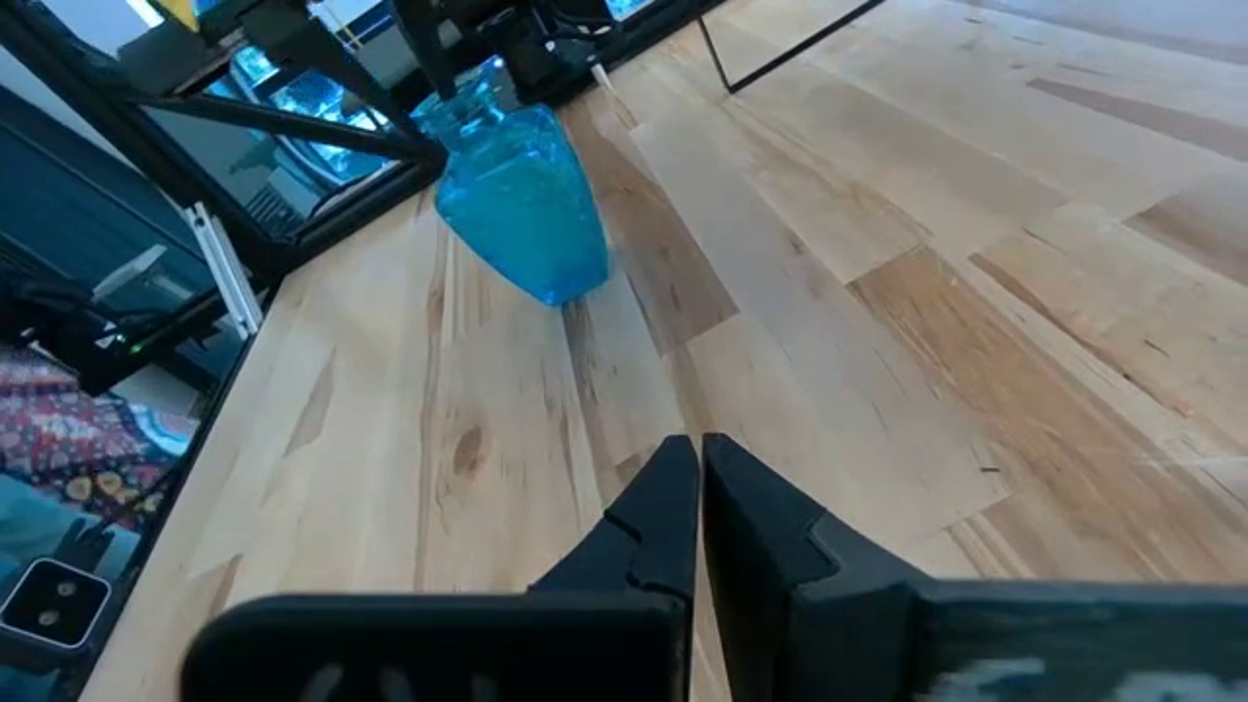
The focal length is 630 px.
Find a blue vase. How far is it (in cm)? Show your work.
Position in the image: (513, 203)
Edges: (458, 86), (566, 301)
Size in the image = √((566 - 458)² + (301 - 86)²) = 241 px
Actual size ≈ 12.6 cm
Depth = focal length · actual size / size in the image = 630 · 12.6 / 241 = 32.9 cm
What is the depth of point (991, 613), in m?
0.034
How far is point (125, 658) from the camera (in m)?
0.342
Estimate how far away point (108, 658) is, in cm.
34.9
